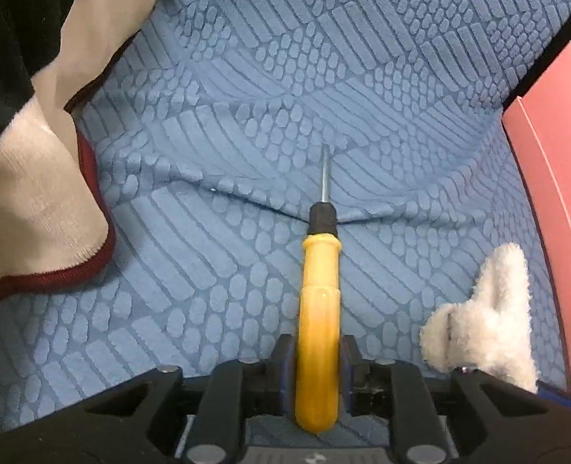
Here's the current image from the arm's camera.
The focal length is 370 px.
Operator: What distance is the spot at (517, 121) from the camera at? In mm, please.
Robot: approximately 306 mm
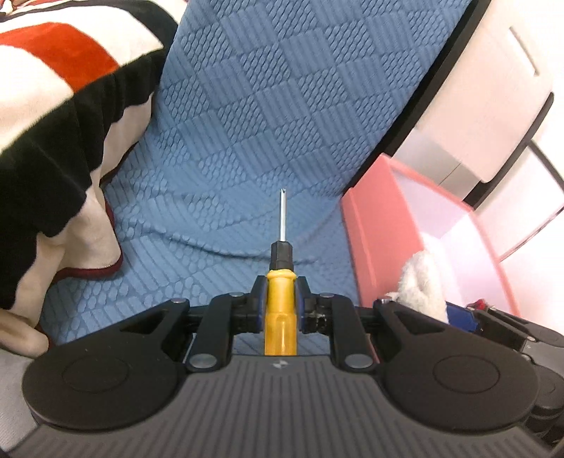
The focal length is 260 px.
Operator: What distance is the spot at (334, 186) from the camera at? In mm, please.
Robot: approximately 464 mm
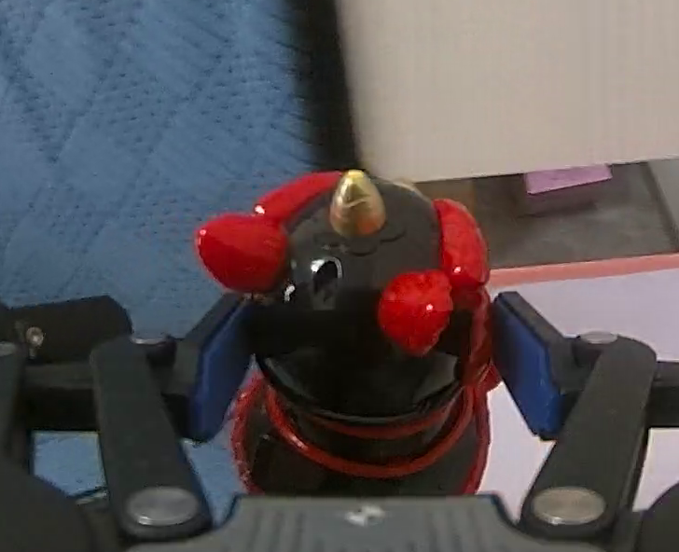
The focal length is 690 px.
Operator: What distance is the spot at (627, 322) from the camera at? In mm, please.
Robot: approximately 459 mm
